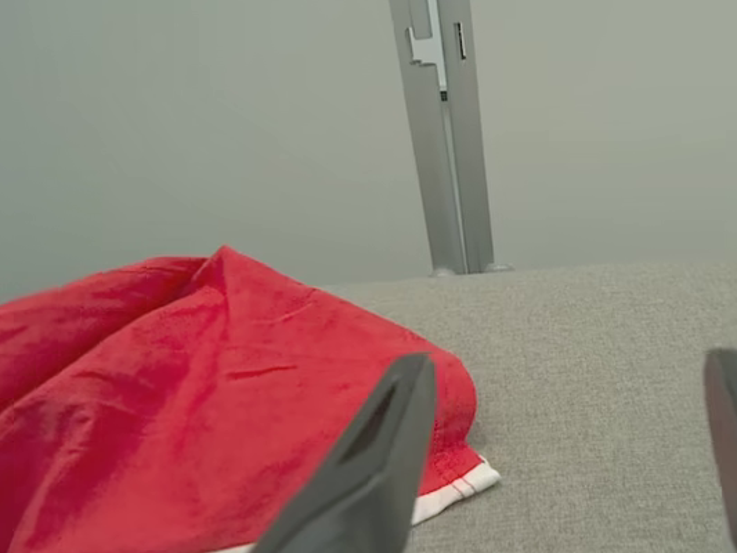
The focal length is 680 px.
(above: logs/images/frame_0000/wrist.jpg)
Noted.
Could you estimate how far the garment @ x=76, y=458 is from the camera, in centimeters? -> 27 centimeters from the camera.
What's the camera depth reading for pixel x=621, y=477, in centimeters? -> 26 centimeters or so.
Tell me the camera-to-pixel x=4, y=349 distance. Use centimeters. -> The camera is 29 centimeters from pixel x=4, y=349.
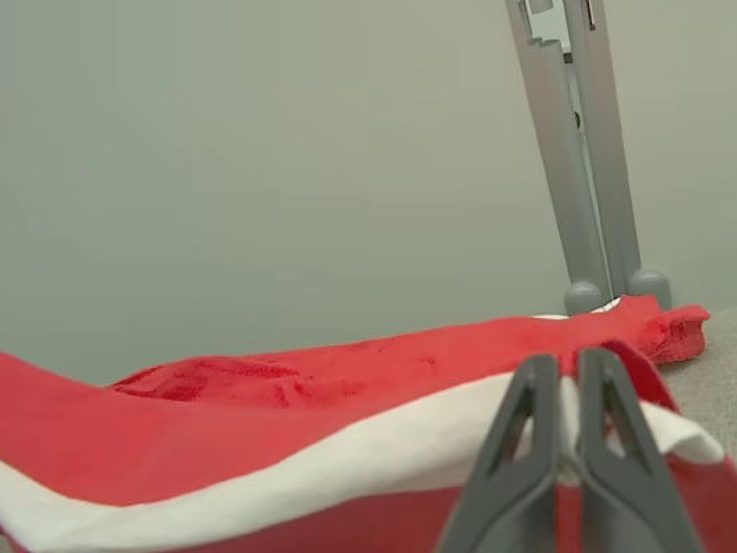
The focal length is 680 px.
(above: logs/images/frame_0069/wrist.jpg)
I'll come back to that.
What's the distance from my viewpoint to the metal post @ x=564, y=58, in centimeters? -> Roughly 57 centimeters.
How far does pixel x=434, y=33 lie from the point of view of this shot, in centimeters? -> Somewhere near 59 centimeters.
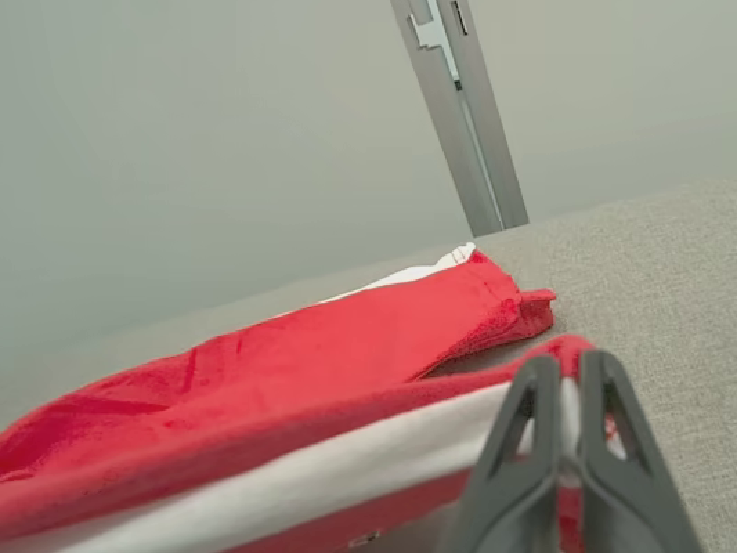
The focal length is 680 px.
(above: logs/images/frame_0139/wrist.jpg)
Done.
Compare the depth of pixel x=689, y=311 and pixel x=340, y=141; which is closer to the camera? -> Looks like pixel x=689, y=311.
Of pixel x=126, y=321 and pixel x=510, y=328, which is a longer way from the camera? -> Pixel x=126, y=321, it's more distant.
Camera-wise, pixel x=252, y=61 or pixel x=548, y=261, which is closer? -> Pixel x=548, y=261 is closer to the camera.
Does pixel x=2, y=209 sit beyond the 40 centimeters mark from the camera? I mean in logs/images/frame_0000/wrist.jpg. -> yes
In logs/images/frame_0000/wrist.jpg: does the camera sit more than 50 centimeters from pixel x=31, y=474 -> no
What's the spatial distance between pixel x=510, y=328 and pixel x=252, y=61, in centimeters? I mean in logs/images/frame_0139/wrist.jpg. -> 55 centimeters
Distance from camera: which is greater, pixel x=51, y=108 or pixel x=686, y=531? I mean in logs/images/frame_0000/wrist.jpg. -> Pixel x=51, y=108 is further away.
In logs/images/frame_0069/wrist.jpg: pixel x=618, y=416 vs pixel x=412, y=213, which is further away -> Pixel x=412, y=213, by depth.
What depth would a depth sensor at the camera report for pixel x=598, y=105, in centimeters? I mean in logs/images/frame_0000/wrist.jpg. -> The depth is 71 centimeters.
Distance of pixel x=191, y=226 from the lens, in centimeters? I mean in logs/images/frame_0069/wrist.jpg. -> Maybe 77 centimeters.
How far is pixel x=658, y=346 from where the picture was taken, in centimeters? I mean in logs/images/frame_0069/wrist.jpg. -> About 30 centimeters.
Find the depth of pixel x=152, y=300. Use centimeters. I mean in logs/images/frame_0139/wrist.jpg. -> The camera is 95 centimeters from pixel x=152, y=300.
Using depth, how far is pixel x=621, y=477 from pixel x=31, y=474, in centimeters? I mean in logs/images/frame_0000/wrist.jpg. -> Roughly 22 centimeters in a straight line.
